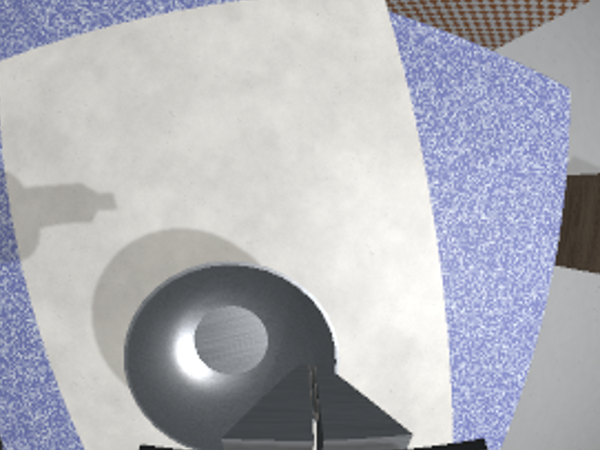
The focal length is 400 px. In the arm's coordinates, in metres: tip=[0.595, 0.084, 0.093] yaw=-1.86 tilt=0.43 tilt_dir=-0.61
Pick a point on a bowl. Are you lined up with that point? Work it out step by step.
Bowl: pixel (220, 346)
Spot straight below the gripper: (265, 278)
Offset right in the image ≈ -0.041 m
Offset up in the image ≈ -0.075 m
Image right, in the arm's axes = (cos(yaw), sin(yaw)) = (cos(-1.86), sin(-1.86)) = (-0.285, -0.958)
Image up, in the arm's axes = (-sin(yaw), cos(yaw)) = (0.958, -0.285)
Move = offset right × image right + offset up × image up = -0.041 × (-0.285, -0.958) + (-0.075) × (0.958, -0.285) = (-0.060, 0.061) m
Target = tip + move = (0.595, 0.084) + (-0.060, 0.061) = (0.535, 0.145) m
Length of the move = √((-0.060)² + 0.061²) = 0.086 m
Lined up (within 0.02 m)? 0.086 ≥ 0.02, so no
